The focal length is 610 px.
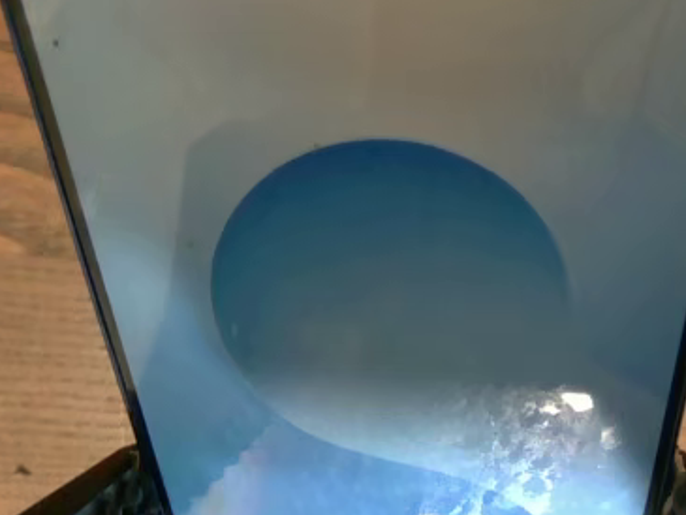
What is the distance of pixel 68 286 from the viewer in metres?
0.149

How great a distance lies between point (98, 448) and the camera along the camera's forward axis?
16.6cm

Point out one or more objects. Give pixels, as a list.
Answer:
- phone [388, 269]

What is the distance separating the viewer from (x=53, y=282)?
5.88 inches

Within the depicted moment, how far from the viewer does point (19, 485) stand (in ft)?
0.560

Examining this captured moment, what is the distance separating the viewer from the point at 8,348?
0.512ft

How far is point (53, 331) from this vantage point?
15.4 centimetres

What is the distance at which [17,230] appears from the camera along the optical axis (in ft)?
0.476
